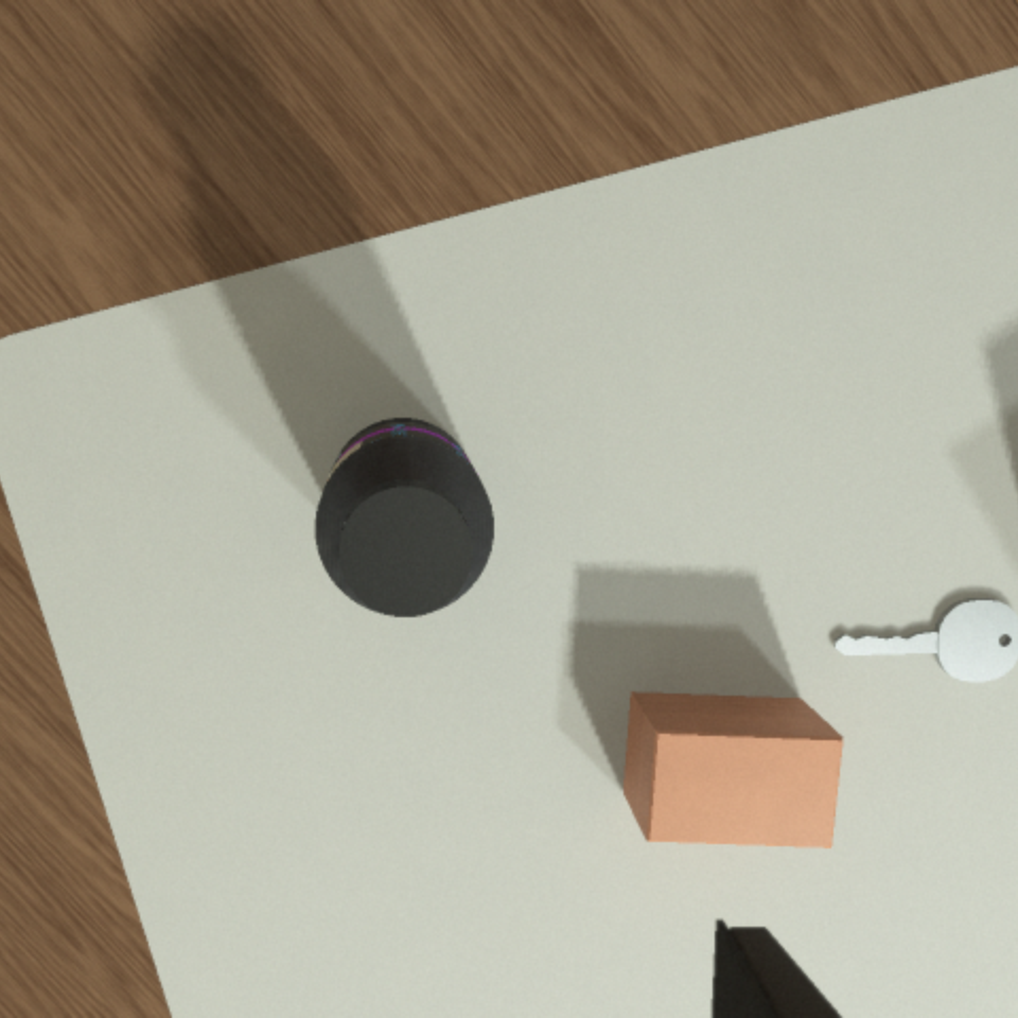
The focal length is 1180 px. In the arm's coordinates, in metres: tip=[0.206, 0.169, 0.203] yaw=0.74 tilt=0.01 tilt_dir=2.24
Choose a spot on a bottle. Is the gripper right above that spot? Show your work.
Bottle: at (404, 520)
Going straight down, the gripper lands at: (361, 551)
Offset right in the picture ≈ 0.012 m
Offset up in the picture ≈ 0.026 m
Picture right, in the arm's axes = (cos(yaw), sin(yaw)) = (cos(0.74), sin(0.74)) = (0.738, 0.674)
Picture up, in the arm's axes = (-sin(yaw), cos(yaw)) = (-0.674, 0.738)
Move = offset right × picture right + offset up × picture up = 0.012 × (0.738, 0.674) + 0.026 × (-0.674, 0.738) = (-0.009, 0.027) m
New position = tip + move = (0.206, 0.169) + (-0.009, 0.027) = (0.197, 0.196) m
Length of the move = √((-0.009)² + 0.027²) = 0.028 m
Lined up (within 0.02 m)? 0.028 ≥ 0.02, so no
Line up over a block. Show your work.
Block: at (730, 770)
Going straight down, the gripper lands at: (361, 551)
Offset right in the picture ≈ 0.105 m
Offset up in the picture ≈ -0.057 m
Picture right, in the arm's axes = (cos(yaw), sin(yaw)) = (cos(0.74), sin(0.74)) = (0.738, 0.674)
Picture up, in the arm's axes = (-sin(yaw), cos(yaw)) = (-0.674, 0.738)
Move = offset right × picture right + offset up × picture up = 0.105 × (0.738, 0.674) + (-0.057) × (-0.674, 0.738) = (0.116, 0.029) m
New position = tip + move = (0.206, 0.169) + (0.116, 0.029) = (0.322, 0.198) m
Length of the move = √(0.116² + 0.029²) = 0.120 m
Lined up before the move (within 0.02 m)? 0.120 ≥ 0.02, so no
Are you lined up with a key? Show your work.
Key: at (955, 641)
Going straight down, the gripper lands at: (361, 551)
Offset right in the picture ≈ 0.184 m
Offset up in the picture ≈ -0.028 m
Picture right, in the arm's axes = (cos(yaw), sin(yaw)) = (cos(0.74), sin(0.74)) = (0.738, 0.674)
Picture up, in the arm's axes = (-sin(yaw), cos(yaw)) = (-0.674, 0.738)
Move = offset right × picture right + offset up × picture up = 0.184 × (0.738, 0.674) + (-0.028) × (-0.674, 0.738) = (0.155, 0.103) m
New position = tip + move = (0.206, 0.169) + (0.155, 0.103) = (0.361, 0.272) m
Length of the move = √(0.155² + 0.103²) = 0.186 m
Lined up (within 0.02 m)? 0.186 ≥ 0.02, so no
